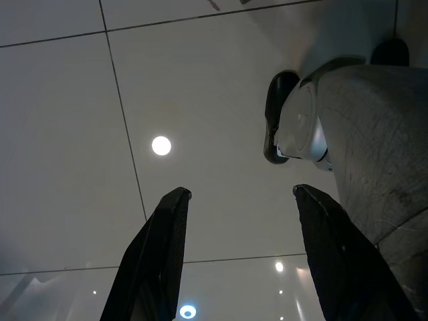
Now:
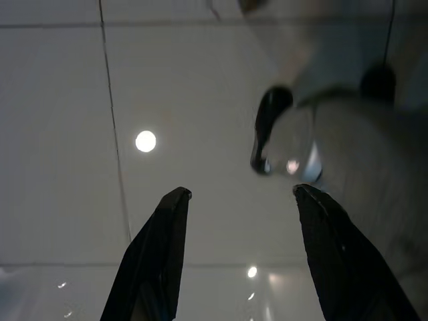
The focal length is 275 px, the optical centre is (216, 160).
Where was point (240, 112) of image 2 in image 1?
[249, 102]
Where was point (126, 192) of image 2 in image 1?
[145, 193]
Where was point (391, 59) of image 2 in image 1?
[402, 30]
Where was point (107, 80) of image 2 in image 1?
[116, 86]
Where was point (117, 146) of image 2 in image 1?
[132, 149]
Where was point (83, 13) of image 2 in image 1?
[88, 23]
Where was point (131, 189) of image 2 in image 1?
[149, 190]
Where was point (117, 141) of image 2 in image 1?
[131, 144]
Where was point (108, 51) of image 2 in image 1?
[114, 57]
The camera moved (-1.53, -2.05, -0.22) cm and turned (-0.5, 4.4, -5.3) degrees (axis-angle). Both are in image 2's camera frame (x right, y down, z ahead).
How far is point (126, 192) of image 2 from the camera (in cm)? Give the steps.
In image 1: (145, 193)
Lens distortion: small
Without the rotation = (145, 193) rotated by (0.5, -4.4, 5.3) degrees = (119, 183)
Parallax in y = 183 - 192 = -9 px, too small to triangulate
Depth by eye ≈ 68.7 cm
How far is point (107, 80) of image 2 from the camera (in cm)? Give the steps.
In image 1: (116, 86)
Lens distortion: small
Without the rotation = (116, 86) rotated by (0.5, -4.4, 5.3) degrees = (99, 71)
Parallax in y = 71 - 80 = -9 px, too small to triangulate
Depth by eye ≈ 59.4 cm
